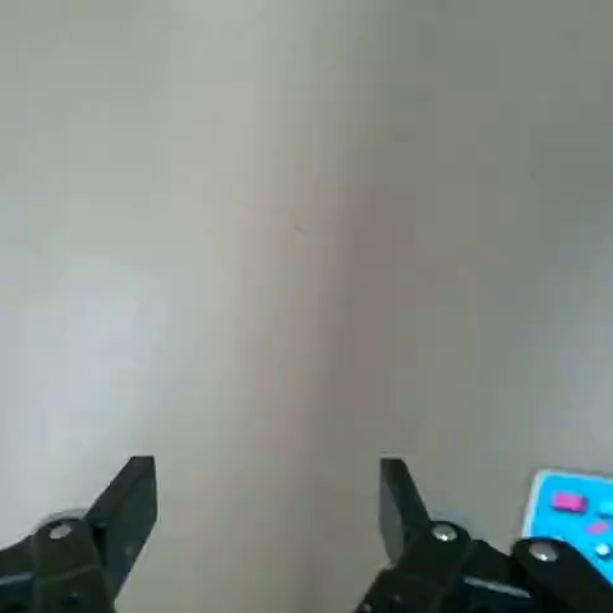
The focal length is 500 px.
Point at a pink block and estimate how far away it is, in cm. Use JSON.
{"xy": [572, 503], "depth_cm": 34.6}
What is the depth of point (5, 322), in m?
0.34
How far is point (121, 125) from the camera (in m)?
0.33
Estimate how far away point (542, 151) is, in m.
0.32
